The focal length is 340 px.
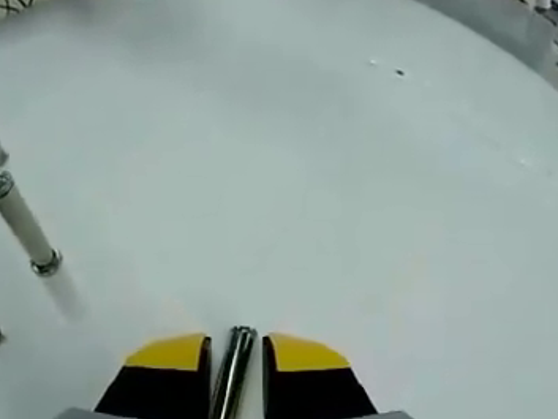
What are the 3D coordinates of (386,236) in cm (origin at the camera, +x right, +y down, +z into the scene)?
(6.2, 1.6, 18.5)

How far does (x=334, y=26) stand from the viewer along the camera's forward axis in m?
0.414

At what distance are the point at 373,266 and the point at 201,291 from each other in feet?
0.290

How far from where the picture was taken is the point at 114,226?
15.3cm

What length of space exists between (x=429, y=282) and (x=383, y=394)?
0.226 feet

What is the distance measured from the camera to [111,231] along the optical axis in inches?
5.95

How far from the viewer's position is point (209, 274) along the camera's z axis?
14.9 centimetres

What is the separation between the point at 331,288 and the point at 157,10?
403mm

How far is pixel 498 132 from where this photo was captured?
0.317 meters

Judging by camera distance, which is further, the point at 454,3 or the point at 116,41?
the point at 454,3

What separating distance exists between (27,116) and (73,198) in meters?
0.105

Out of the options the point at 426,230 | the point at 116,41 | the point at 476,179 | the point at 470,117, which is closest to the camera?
the point at 426,230

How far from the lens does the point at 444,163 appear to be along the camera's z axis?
0.805 ft

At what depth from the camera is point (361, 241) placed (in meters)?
0.179

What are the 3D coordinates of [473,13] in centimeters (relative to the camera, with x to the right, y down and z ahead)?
(62.7, -57.3, 77.1)

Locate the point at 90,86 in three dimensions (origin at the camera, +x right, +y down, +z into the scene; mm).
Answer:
(-150, -100, 227)

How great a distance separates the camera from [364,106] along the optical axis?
27.5 cm

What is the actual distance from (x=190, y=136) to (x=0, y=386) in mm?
181

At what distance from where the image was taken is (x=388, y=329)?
0.485 feet

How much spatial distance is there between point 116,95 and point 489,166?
32.4 centimetres

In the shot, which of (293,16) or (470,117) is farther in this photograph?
(293,16)

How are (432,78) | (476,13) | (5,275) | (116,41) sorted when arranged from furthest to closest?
(476,13), (432,78), (116,41), (5,275)

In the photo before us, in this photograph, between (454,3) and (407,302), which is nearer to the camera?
(407,302)
